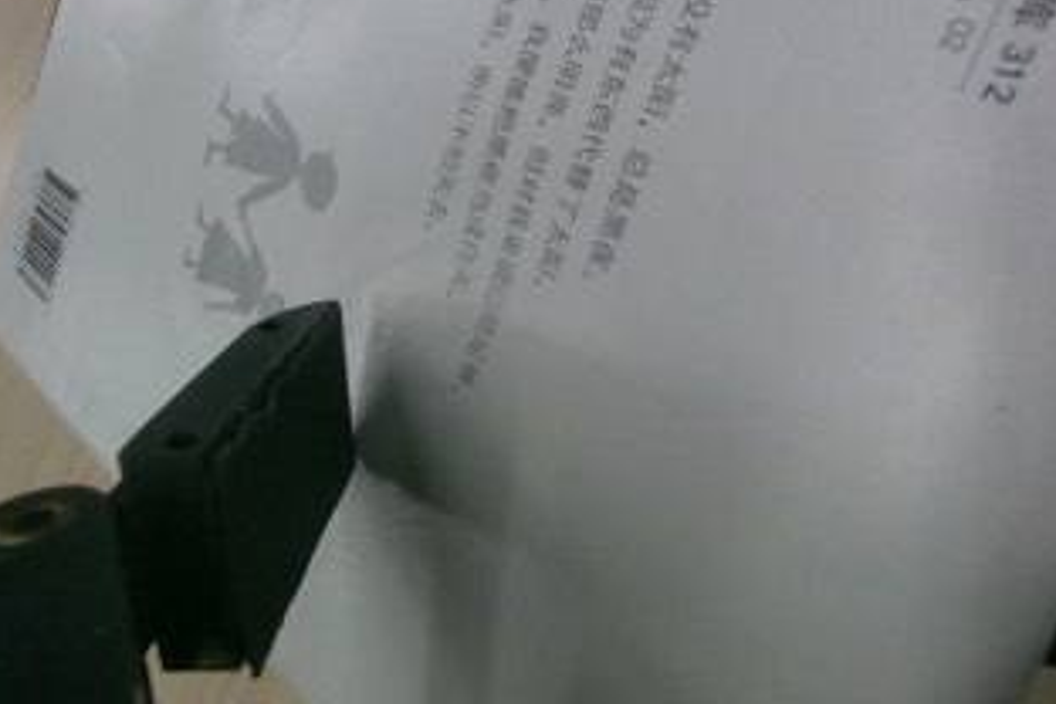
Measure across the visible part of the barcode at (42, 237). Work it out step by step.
Physical size ≈ 2.4 cm
Edges: (30, 282), (60, 178)
Size in the image = sqrt((60 - 30)^2 + (282 - 178)^2) = 108 px
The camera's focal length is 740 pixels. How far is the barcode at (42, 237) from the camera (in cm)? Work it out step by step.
Depth = focal length * physical size / size in the image = 740 * 2.4 / 108 = 16.4 cm
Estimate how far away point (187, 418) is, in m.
0.065
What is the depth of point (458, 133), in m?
0.097
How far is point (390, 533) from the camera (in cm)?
9.3
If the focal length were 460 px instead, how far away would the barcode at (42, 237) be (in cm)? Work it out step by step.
Depth = focal length * physical size / size in the image = 460 * 2.4 / 108 = 10.2 cm
